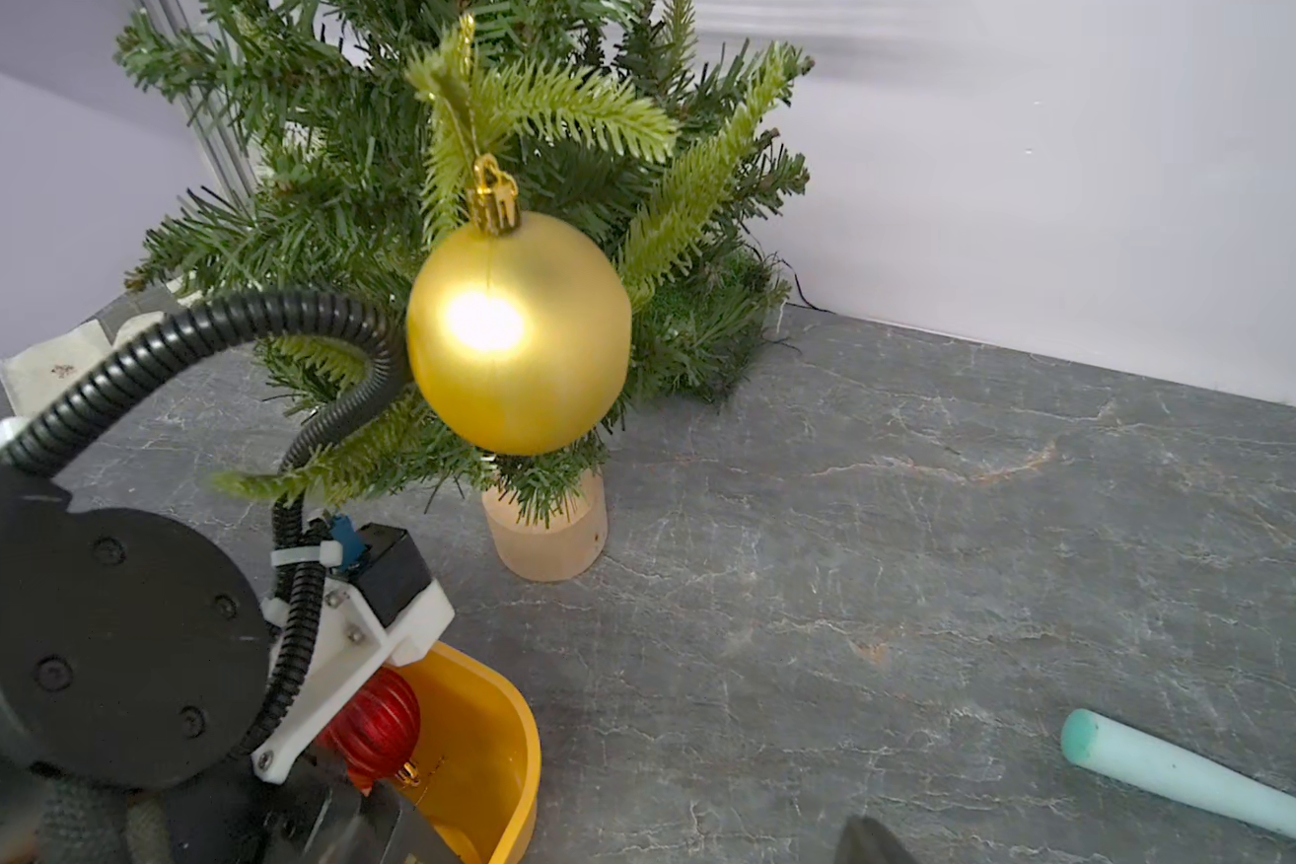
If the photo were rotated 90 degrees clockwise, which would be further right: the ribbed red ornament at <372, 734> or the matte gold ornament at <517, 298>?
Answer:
the matte gold ornament
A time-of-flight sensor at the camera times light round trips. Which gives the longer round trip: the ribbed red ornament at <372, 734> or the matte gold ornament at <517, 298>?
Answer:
the ribbed red ornament
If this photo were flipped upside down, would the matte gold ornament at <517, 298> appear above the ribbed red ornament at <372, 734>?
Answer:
no
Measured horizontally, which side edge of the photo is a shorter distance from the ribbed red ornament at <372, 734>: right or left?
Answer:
left
